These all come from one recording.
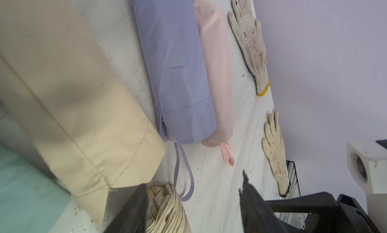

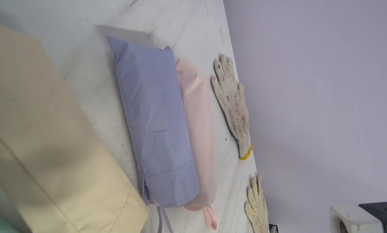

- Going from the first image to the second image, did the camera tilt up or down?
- Up.
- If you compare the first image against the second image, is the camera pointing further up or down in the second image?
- Up.
